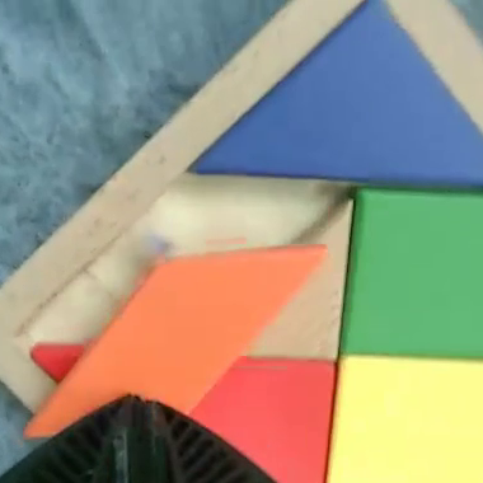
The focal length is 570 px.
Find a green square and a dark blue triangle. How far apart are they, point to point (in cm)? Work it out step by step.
Green square: pixel (434, 272), depth ≈ 12.1 cm
Dark blue triangle: pixel (356, 115), depth ≈ 11.3 cm
Difference across the image ≈ 3.6 cm
Depth difference = 12.1 - 11.3 = 0.8 cm
Straight-line distance = √(difference across the image² + depth difference²) = √(3.6² + 0.8²) = 3.7 cm
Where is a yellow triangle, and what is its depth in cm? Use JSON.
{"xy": [446, 437], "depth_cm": 13.1}
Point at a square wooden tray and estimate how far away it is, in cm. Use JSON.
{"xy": [139, 167], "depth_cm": 11.7}
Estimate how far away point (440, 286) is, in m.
0.122
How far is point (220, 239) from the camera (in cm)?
12.1
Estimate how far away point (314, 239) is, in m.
0.120
